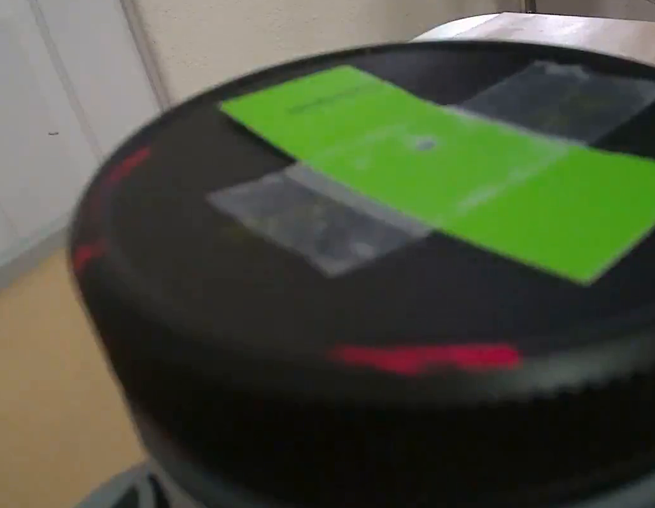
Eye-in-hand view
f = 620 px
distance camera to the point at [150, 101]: 96.6 cm
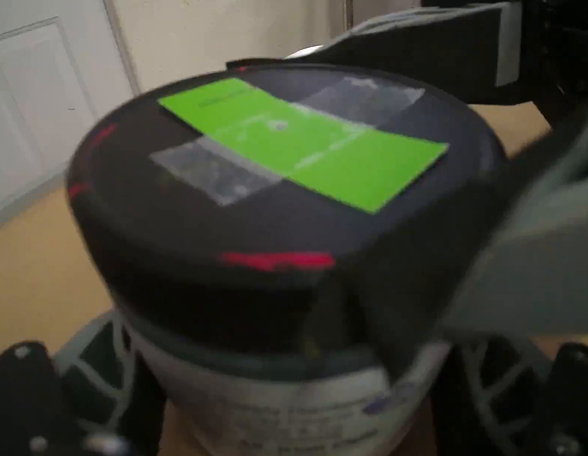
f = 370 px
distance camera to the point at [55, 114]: 86.6 cm
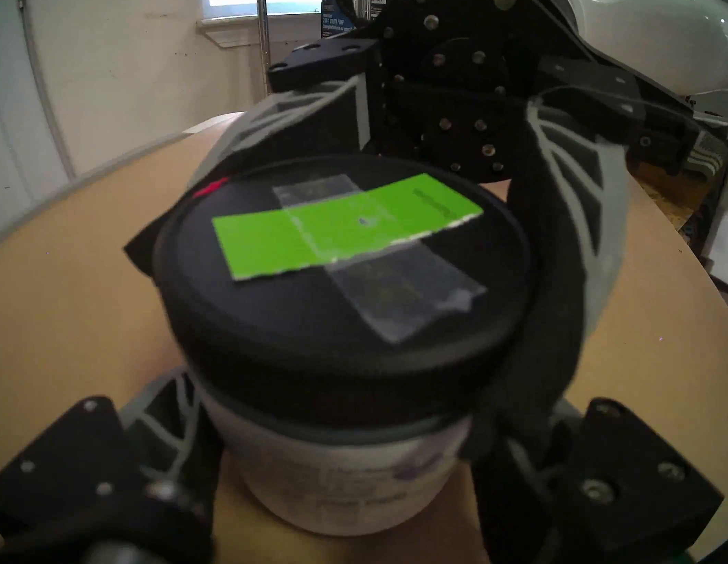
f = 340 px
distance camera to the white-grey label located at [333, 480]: 6.3 cm
